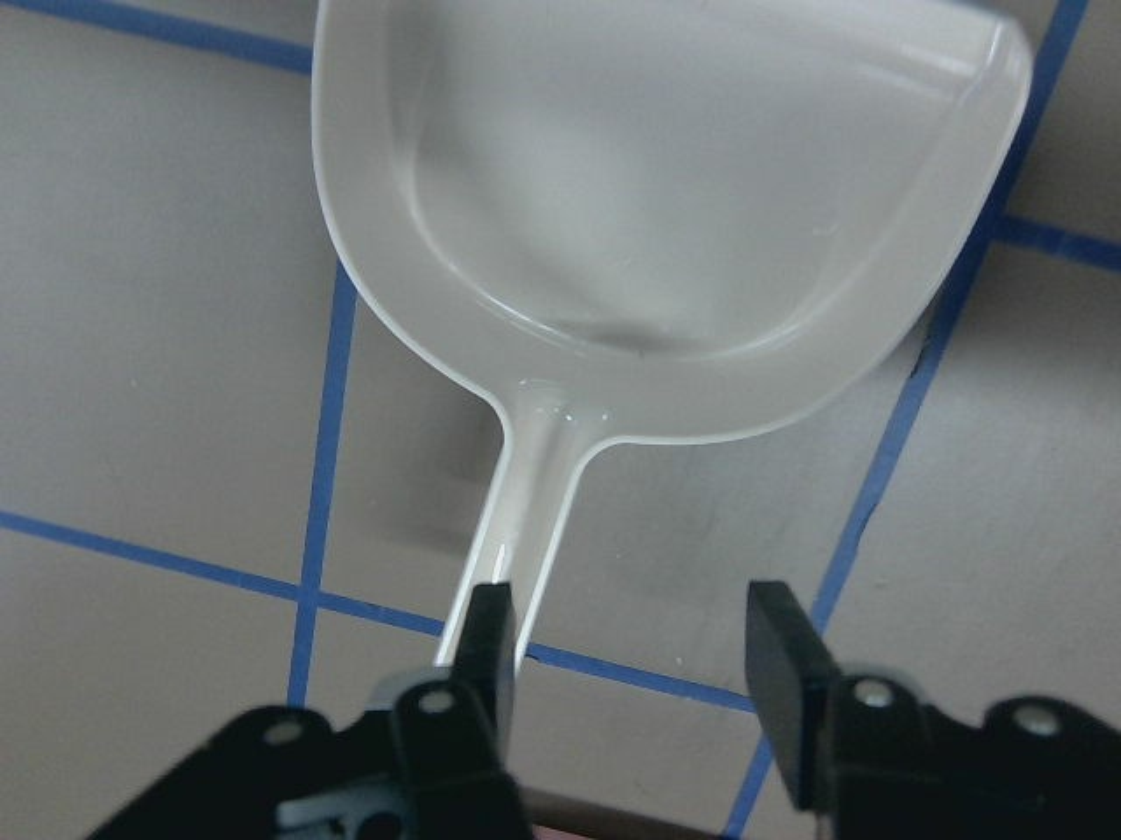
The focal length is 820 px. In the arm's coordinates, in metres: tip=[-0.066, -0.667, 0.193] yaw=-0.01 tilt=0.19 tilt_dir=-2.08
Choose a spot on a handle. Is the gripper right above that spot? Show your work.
Handle: pixel (554, 438)
Where the gripper would land: (653, 348)
Offset right in the picture ≈ -0.034 m
Offset up in the picture ≈ -0.016 m
Picture right, in the arm's axes = (cos(yaw), sin(yaw)) = (cos(-0.01), sin(-0.01)) = (1.000, -0.010)
Picture up, in the arm's axes = (-sin(yaw), cos(yaw)) = (0.010, 1.000)
Move = offset right × picture right + offset up × picture up = -0.034 × (1.000, -0.010) + (-0.016) × (0.010, 1.000) = (-0.034, -0.016) m
Goal = tip + move = (-0.066, -0.667) + (-0.034, -0.016) = (-0.100, -0.683) m
Distance to move = √((-0.034)² + (-0.016)²) = 0.038 m
Lined up (within 0.02 m)? 0.038 ≥ 0.02, so no
